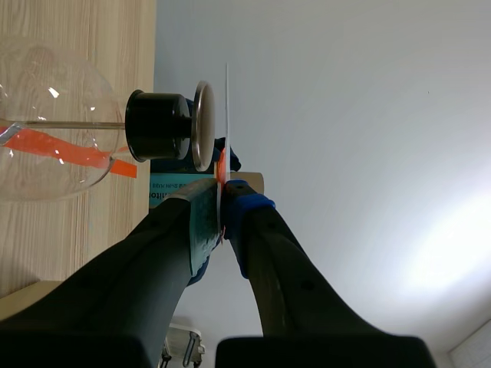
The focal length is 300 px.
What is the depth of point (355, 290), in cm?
174.4
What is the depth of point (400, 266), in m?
1.553
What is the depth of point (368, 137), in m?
1.065
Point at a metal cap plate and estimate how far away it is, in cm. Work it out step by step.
Location: (203, 125)
Edge pixels: (202, 81), (202, 171)
Span in pixels = 171 - 81 = 90 px
Actual span ~ 4.6 cm
Depth = focal length * actual span / span in pixels = 300 * 4.6 / 90 = 15.3 cm
